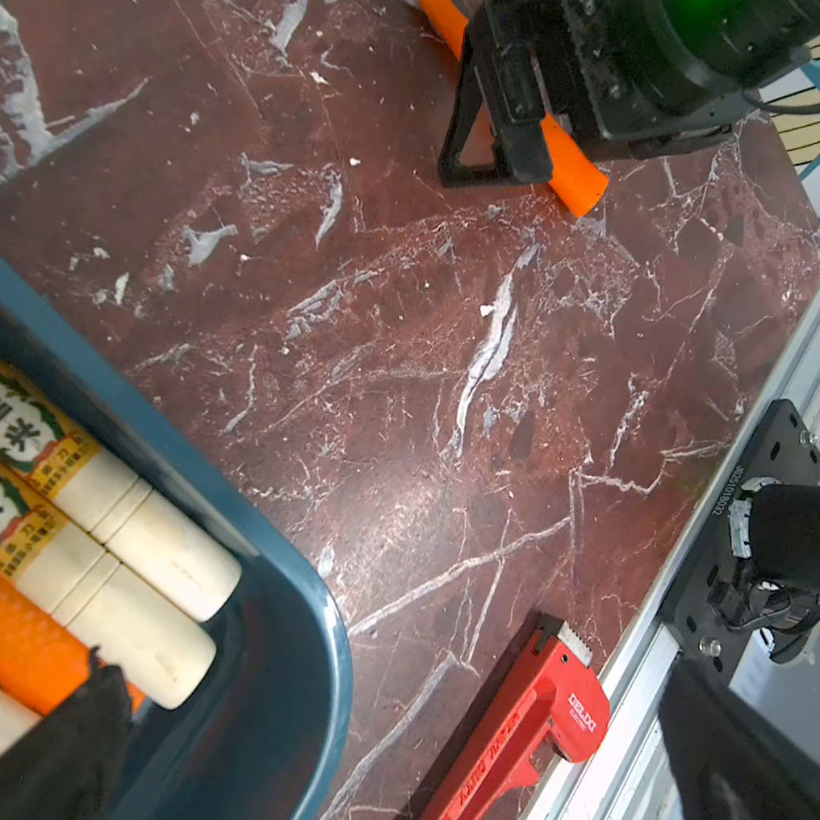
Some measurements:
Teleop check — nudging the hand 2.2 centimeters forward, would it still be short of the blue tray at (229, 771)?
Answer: yes
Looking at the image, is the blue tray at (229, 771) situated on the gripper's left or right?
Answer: left
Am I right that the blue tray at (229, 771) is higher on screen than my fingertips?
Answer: no
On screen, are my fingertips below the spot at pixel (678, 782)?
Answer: no
